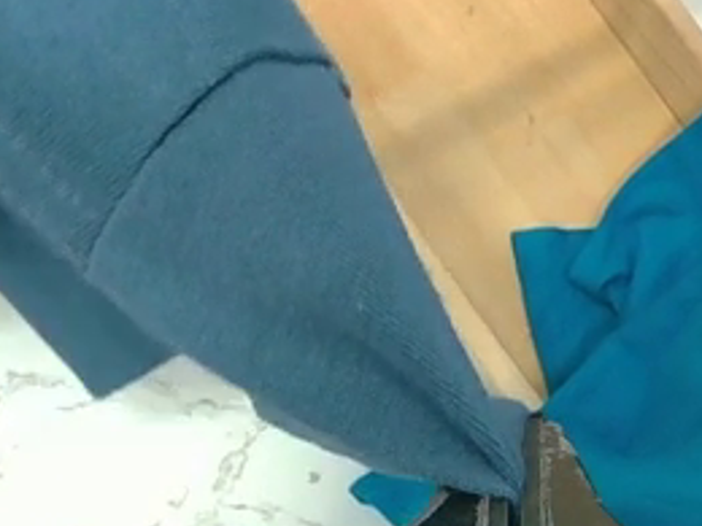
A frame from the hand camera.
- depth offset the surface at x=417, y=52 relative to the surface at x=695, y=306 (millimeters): 126
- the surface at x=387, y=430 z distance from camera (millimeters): 128
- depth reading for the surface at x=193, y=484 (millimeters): 515
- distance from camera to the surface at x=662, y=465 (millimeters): 347
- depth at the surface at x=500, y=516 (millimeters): 105
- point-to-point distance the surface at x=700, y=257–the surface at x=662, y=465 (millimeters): 238
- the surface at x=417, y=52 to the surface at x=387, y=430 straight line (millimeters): 496
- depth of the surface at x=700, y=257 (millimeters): 558
